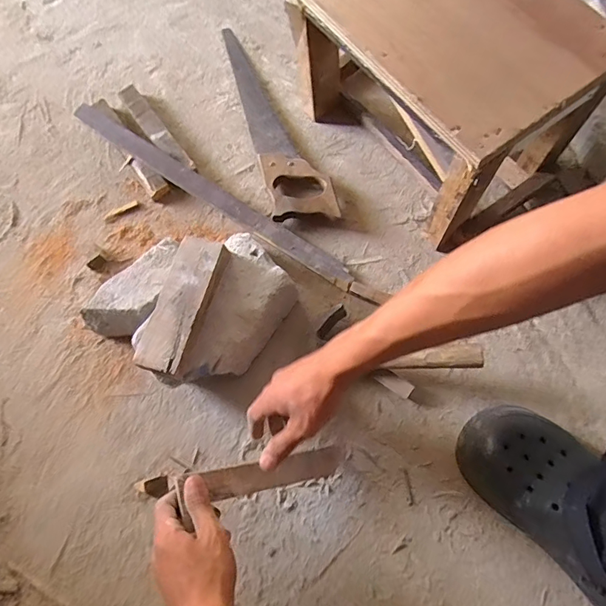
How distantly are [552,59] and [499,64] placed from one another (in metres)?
0.05

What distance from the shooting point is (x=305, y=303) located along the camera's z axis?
2.059ft

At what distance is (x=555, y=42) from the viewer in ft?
1.55

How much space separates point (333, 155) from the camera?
27.39 inches

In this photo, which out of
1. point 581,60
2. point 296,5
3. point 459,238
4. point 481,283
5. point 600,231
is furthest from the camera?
point 459,238

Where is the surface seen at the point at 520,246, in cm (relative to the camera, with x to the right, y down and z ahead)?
(13.8, -3.6, 28.8)

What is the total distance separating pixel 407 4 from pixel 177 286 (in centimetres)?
40.9

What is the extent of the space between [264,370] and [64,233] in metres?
0.38

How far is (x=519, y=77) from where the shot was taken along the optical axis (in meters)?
0.46

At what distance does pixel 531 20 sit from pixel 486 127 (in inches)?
5.83

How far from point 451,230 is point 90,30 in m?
0.73

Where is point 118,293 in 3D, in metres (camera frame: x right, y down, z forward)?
(-0.233, -0.012, 0.572)

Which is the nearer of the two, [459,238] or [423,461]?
[423,461]

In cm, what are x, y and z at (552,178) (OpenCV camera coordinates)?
(34.5, -17.2, 62.7)

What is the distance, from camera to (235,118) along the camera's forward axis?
72.8 centimetres

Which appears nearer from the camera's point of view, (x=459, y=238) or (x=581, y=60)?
(x=581, y=60)

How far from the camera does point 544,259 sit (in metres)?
0.28

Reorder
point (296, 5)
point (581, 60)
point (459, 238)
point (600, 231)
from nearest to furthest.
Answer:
point (600, 231), point (581, 60), point (296, 5), point (459, 238)

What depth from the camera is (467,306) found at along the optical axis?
0.32m

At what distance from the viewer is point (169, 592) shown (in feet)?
1.30

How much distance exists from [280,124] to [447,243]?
1.040ft

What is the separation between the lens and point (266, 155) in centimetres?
67.5

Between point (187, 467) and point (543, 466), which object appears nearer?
point (543, 466)
